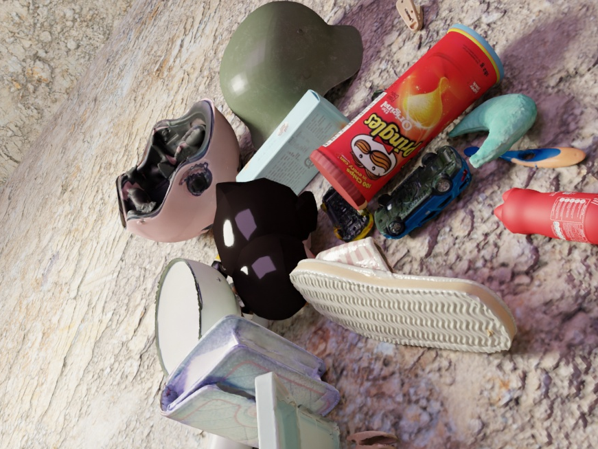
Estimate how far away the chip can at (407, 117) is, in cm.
70.4
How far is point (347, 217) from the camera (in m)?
0.77
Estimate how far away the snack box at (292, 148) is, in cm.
90.7
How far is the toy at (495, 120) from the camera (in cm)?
65.1
